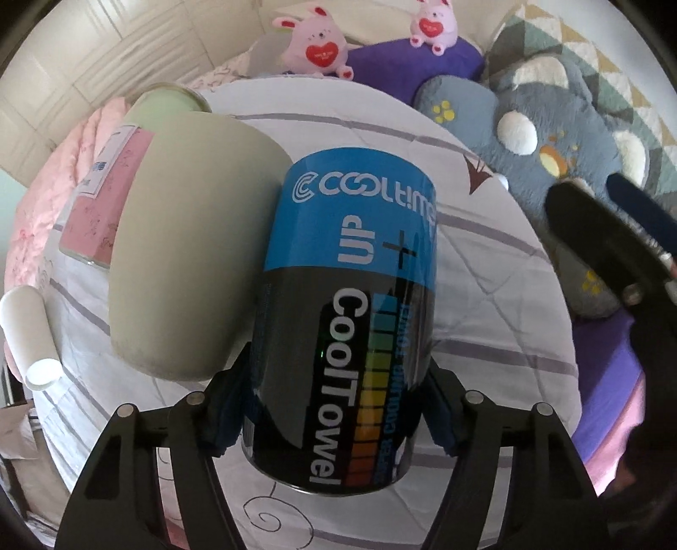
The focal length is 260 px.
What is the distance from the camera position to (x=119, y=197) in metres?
0.104

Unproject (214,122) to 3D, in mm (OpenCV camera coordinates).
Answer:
(-44, -58, 77)

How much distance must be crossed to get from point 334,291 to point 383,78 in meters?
0.530

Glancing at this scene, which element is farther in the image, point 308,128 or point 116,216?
point 308,128

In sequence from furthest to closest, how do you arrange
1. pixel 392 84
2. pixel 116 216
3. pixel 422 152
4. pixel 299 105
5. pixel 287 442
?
pixel 392 84 → pixel 299 105 → pixel 422 152 → pixel 116 216 → pixel 287 442

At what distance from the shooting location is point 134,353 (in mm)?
74

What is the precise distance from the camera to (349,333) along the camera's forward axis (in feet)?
0.217

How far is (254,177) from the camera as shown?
3.47 inches

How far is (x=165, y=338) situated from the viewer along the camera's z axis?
0.252 feet

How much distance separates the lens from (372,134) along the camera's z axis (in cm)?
15.4

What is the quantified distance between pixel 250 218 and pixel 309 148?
0.290ft

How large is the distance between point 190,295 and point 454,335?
4.61 inches

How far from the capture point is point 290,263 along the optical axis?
0.075 m

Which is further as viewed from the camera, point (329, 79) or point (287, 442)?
point (329, 79)

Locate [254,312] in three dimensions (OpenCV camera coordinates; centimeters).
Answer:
(-3.2, 1.4, 10.1)

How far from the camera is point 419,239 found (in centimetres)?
7.6

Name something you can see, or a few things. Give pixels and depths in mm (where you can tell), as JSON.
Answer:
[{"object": "white striped quilt", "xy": [487, 296], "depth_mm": 120}, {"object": "sage-green cup", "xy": [186, 254], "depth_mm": 80}, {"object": "white paper cup", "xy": [30, 334]}]

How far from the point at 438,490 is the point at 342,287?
0.124 meters
